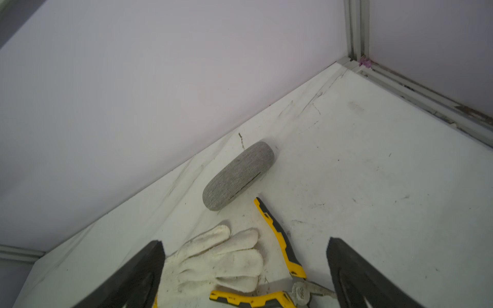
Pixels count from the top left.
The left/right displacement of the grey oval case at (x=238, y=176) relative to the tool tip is 0.3 inches to the left.
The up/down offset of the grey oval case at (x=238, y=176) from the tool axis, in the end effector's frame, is 3.7 inches down.
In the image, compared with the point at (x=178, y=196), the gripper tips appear lower.
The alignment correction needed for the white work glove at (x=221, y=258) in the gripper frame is 1.2 inches to the left and 6.7 inches down.
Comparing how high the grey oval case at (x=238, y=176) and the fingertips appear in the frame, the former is higher.
